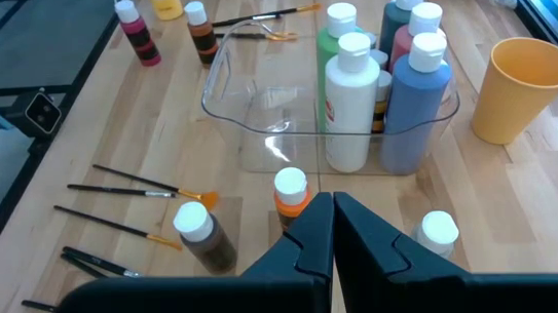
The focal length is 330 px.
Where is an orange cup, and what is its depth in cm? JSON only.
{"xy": [532, 68], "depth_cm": 37.3}
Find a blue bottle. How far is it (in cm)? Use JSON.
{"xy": [421, 72], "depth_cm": 28.0}
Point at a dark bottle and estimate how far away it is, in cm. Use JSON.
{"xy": [203, 237], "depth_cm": 26.7}
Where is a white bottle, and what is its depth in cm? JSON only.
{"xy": [352, 68], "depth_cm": 28.0}
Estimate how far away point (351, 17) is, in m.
0.298
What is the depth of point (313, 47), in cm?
54.6
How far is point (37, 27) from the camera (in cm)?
214.6
